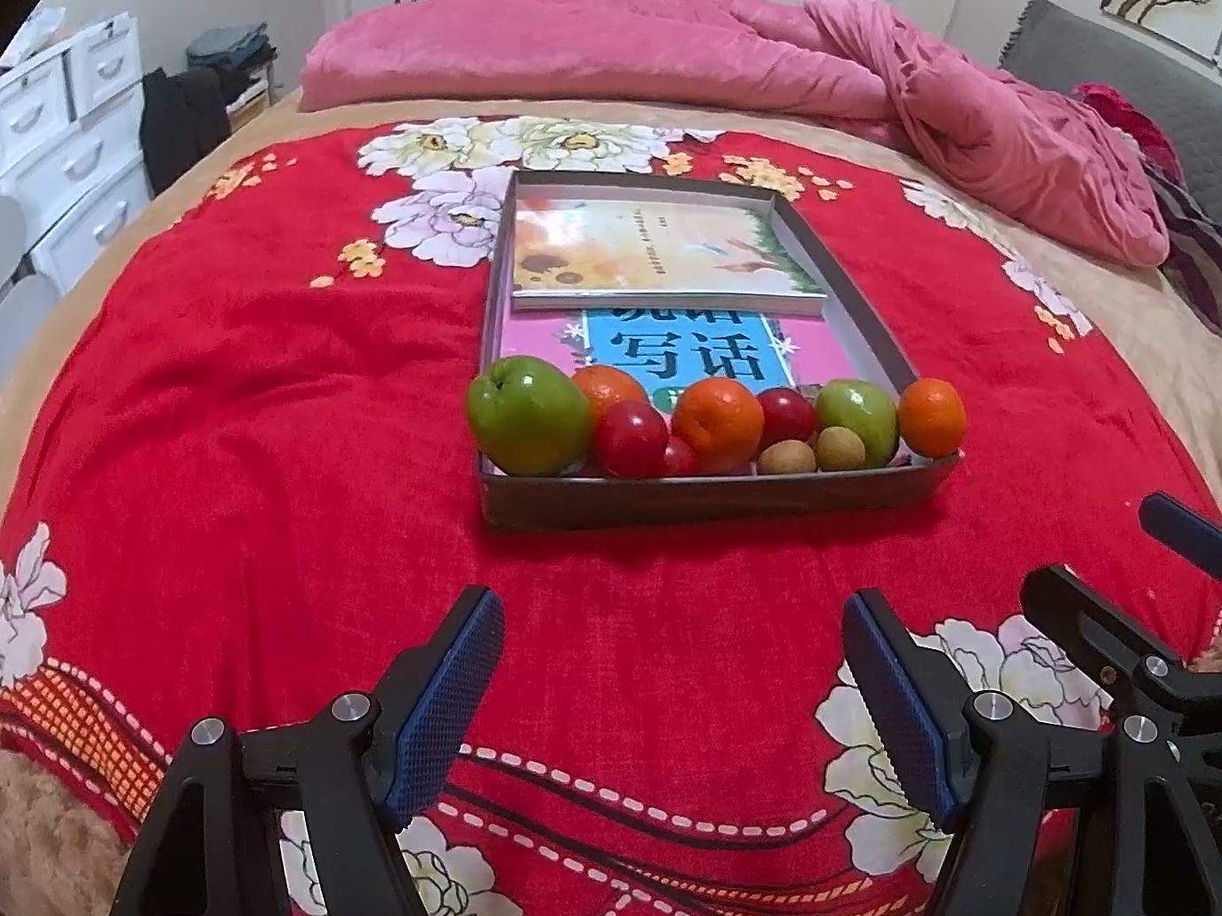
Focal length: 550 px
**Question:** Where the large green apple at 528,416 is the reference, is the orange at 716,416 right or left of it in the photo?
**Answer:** right

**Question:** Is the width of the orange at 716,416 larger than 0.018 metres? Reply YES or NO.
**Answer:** YES.

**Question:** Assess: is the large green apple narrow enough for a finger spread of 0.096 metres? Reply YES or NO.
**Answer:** YES.

